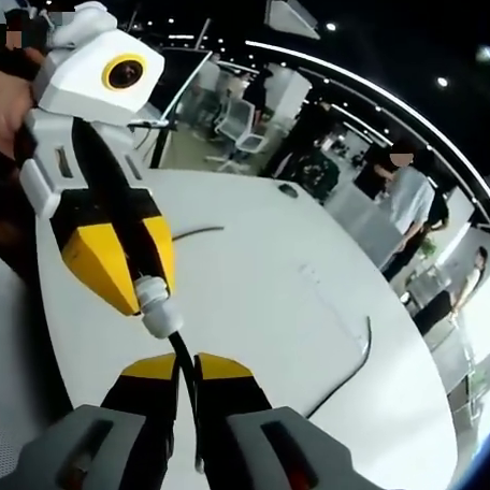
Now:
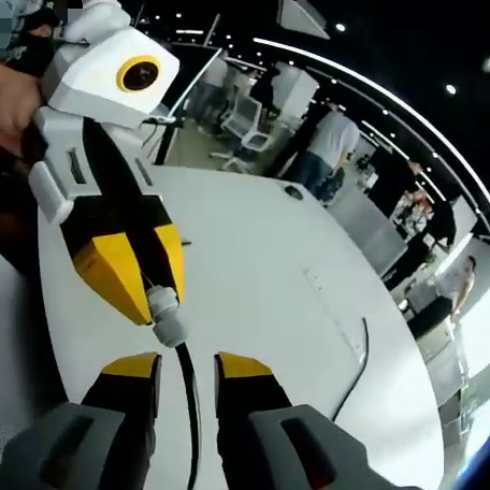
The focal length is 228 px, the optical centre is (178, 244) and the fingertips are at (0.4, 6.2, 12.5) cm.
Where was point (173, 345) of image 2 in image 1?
[164, 335]
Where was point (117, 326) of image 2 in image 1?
[117, 326]
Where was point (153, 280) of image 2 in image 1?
[141, 271]
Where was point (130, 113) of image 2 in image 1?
[116, 110]
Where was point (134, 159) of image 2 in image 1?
[124, 156]
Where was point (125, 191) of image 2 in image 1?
[112, 185]
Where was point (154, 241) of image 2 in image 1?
[142, 232]
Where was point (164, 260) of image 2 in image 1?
[153, 250]
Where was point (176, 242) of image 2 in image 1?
[166, 234]
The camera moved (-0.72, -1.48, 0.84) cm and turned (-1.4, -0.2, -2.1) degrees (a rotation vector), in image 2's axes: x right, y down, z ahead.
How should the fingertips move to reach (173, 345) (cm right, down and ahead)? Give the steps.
Match in image 1: (164, 335)
Lens distortion: too large to triangulate
Estimated depth ≈ 11.4 cm
Right of the camera ≈ -0.3 cm
Down from the camera ≈ 5.4 cm
From the fingertips = (right, down, depth) - fingertips = (-0.3, 5.4, 11.4) - (0.4, 6.2, 12.5) = (-0.7, -0.8, -1.1) cm
Between the fingers? yes
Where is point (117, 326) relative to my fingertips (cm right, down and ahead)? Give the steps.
Match in image 1: (117, 326)
Lens distortion: small
With the camera's turn undone = (117, 326) rotated by (1.4, 0.2, 2.1) degrees = (116, 317)
Parallax in y = 317 - 326 = -9 px, too small to triangulate
Estimated depth ≈ 29.3 cm
Right of the camera ≈ -8.4 cm
Down from the camera ≈ 11.3 cm
From the fingertips = (right, down, depth) - fingertips = (-8.4, 11.3, 29.3) - (0.4, 6.2, 12.5) = (-8.8, 5.1, 16.8) cm
Between the fingers? no
